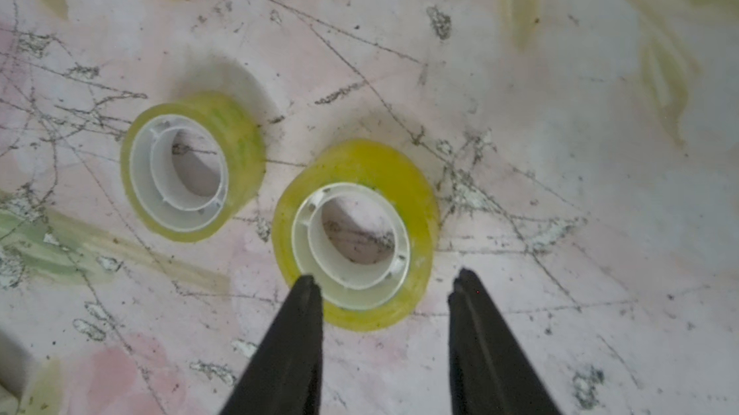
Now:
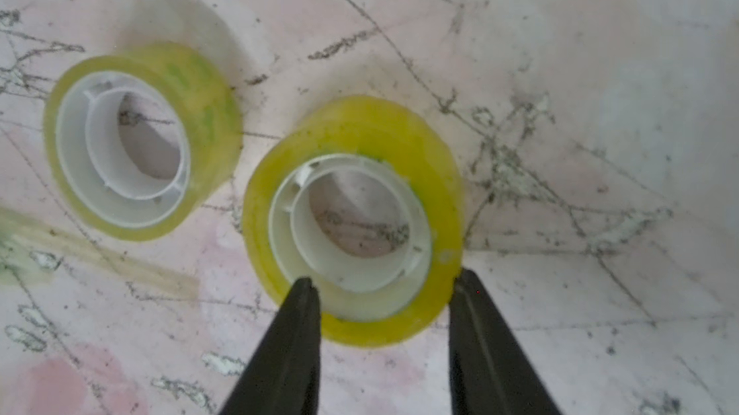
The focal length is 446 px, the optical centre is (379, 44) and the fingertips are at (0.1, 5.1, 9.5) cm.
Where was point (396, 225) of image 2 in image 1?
[382, 232]
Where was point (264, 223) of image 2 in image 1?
[289, 234]
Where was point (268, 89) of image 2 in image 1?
[285, 126]
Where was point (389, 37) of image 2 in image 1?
[374, 88]
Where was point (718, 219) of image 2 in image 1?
[621, 225]
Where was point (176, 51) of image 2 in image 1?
[217, 98]
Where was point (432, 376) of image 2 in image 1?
[412, 355]
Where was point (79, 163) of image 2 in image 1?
[144, 184]
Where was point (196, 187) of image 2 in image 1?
[230, 203]
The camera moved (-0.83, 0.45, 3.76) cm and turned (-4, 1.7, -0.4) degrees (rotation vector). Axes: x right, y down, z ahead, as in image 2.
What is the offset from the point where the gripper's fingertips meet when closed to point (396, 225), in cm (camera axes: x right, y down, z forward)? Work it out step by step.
Same point in image 1: (382, 232)
Lens distortion: small, but non-square pixels can throw off triangulation
Depth by eye ≈ 11.2 cm
Right of the camera ≈ 0.4 cm
Down from the camera ≈ 4.2 cm
From the fingertips = (right, down, depth) - fingertips = (0.4, 4.2, 11.2) - (0.1, 5.1, 9.5) = (0.3, -0.9, 1.7) cm
Would the fingertips close on that exact spot? no
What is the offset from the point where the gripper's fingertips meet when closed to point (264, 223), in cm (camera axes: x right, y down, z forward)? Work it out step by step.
Same point in image 1: (289, 234)
Lens distortion: small, but non-square pixels can throw off triangulation
Depth by eye ≈ 9.6 cm
Right of the camera ≈ -2.5 cm
Down from the camera ≈ 3.6 cm
From the fingertips = (right, down, depth) - fingertips = (-2.5, 3.6, 9.6) - (0.1, 5.1, 9.5) = (-2.6, -1.5, 0.1) cm
Would the fingertips close on that exact spot? maybe
